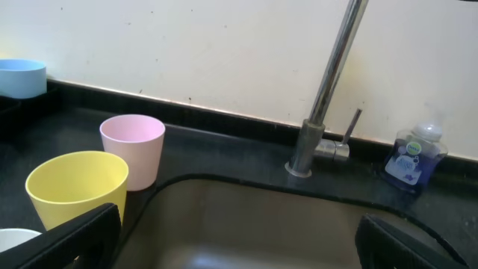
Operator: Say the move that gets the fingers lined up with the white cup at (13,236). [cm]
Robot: Left: 21.8 cm, down: 12.2 cm
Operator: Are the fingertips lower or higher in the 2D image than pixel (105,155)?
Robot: Lower
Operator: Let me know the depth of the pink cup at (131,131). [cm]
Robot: 33.3 cm
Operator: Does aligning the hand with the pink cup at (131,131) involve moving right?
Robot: No
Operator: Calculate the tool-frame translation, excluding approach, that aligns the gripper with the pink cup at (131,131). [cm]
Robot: Left: 14.9 cm, down: 7.8 cm
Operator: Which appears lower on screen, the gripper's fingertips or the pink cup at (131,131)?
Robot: The gripper's fingertips
